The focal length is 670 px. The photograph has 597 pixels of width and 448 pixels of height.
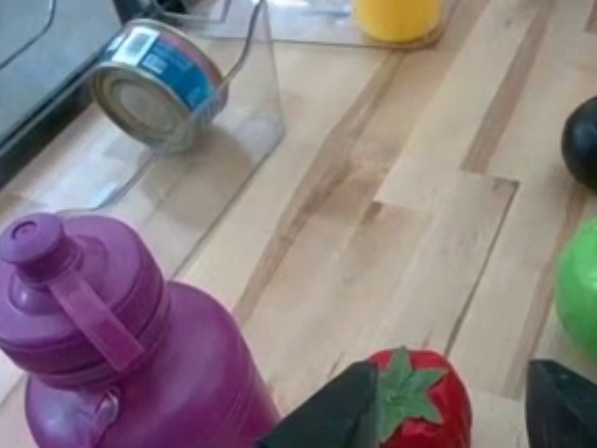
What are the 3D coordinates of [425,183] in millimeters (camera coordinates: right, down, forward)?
(86, -27, 443)

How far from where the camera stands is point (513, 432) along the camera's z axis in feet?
1.023

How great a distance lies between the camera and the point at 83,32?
8.340 feet

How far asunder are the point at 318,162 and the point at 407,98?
0.301 feet

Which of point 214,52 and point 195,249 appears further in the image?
point 214,52

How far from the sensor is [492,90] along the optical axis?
0.497 meters

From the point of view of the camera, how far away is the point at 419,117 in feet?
1.616

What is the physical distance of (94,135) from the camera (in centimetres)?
55.4

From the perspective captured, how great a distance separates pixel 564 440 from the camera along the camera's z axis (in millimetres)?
82

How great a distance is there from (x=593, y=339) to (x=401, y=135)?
0.230 meters

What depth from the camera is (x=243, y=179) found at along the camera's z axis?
48.3cm

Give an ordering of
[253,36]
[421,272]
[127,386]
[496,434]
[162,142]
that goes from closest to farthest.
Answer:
1. [127,386]
2. [496,434]
3. [421,272]
4. [162,142]
5. [253,36]

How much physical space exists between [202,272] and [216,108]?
13.4cm

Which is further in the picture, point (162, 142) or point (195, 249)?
point (162, 142)

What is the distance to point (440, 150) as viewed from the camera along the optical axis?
0.463 m

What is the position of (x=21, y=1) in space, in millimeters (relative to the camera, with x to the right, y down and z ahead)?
(-1045, -850, 2802)

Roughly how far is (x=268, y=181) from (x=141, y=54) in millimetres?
114

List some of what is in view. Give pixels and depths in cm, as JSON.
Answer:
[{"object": "strawberry", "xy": [417, 426], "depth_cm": 26.4}]
